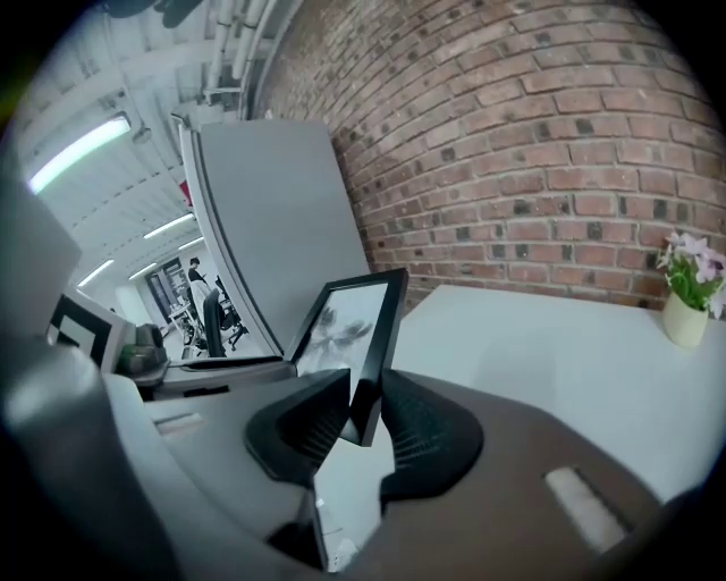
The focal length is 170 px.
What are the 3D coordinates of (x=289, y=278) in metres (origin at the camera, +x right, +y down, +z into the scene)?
(-0.253, -0.025, 0.541)

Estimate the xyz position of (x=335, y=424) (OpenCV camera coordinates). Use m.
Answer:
(-0.019, 0.087, 0.089)

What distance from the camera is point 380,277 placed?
171mm

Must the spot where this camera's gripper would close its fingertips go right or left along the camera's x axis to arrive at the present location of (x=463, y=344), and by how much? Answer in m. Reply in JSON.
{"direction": "right", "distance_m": 0.206}

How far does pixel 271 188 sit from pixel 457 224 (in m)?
0.59

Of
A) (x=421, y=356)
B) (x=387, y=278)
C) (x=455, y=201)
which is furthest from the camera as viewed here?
(x=455, y=201)

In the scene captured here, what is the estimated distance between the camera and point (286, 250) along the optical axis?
524mm

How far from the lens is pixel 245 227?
0.43 m

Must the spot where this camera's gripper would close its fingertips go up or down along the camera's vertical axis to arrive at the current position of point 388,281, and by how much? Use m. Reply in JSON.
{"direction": "up", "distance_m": 0.057}

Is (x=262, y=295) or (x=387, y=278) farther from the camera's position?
(x=262, y=295)

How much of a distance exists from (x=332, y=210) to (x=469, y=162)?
483mm

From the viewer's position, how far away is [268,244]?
48.4 cm

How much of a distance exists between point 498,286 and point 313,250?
618mm

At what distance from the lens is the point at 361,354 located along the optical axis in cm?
13.2

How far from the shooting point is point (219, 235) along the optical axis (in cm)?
38.7

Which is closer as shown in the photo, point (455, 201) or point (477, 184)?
point (477, 184)

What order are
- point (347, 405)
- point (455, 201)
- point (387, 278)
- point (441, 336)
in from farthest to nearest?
point (455, 201) → point (441, 336) → point (387, 278) → point (347, 405)

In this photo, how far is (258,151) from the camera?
41.4cm

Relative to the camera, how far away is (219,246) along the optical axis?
0.39 meters

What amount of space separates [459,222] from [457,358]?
0.38m

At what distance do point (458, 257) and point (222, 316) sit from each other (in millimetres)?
2851

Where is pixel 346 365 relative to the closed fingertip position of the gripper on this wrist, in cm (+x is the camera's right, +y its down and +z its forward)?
(-0.9, 1.2, 2.5)

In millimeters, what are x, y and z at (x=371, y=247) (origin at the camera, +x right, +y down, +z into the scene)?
(27, -181, 801)

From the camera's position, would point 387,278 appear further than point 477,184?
No

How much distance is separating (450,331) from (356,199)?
2.161 feet

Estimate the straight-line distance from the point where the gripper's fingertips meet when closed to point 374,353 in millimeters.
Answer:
24

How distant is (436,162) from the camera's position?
41.8cm
